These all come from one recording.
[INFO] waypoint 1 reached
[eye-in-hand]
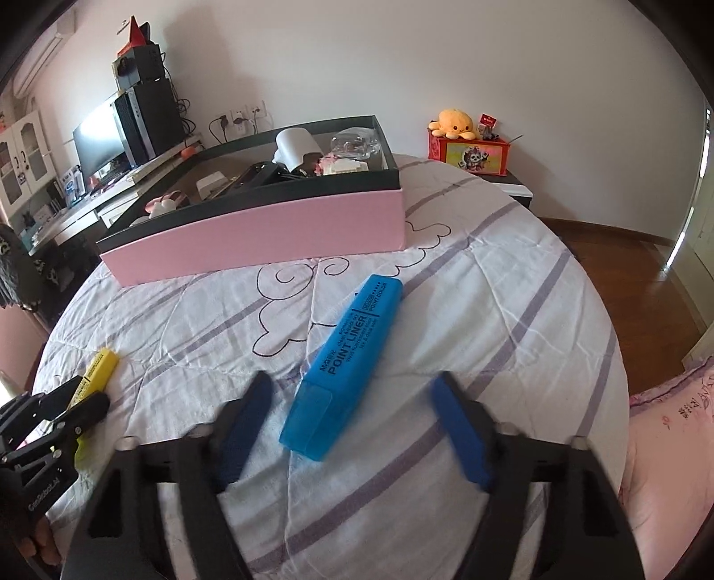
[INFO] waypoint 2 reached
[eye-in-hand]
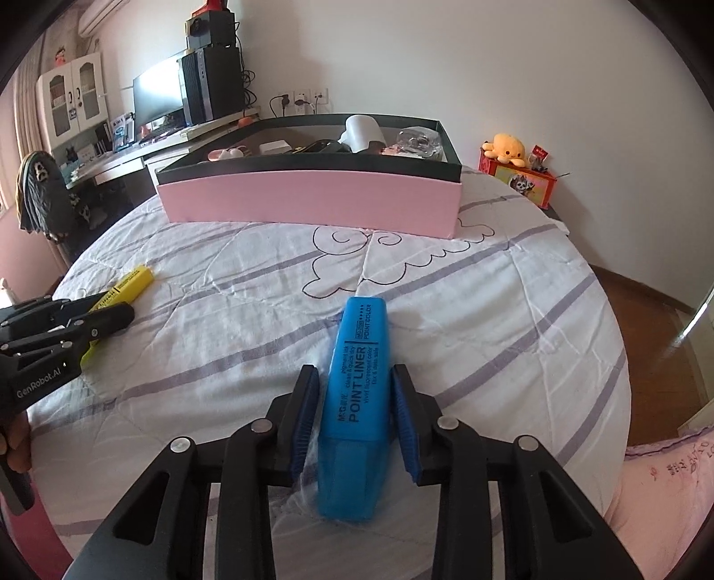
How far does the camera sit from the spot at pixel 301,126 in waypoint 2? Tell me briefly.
Around 13.9 inches.

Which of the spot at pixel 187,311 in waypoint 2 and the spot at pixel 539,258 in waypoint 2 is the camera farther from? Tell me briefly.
The more distant is the spot at pixel 539,258 in waypoint 2.

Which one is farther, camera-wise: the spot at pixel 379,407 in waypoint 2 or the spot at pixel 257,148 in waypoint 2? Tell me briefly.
the spot at pixel 257,148 in waypoint 2

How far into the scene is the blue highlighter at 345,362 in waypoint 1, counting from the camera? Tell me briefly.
It's 4.6 inches away.

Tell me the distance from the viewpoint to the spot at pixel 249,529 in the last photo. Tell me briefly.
It's about 1.6 inches away.

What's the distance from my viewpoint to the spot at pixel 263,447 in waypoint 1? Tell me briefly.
Somewhere near 4.2 inches.

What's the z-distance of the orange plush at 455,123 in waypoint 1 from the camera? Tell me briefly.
Looks like 33.4 inches.

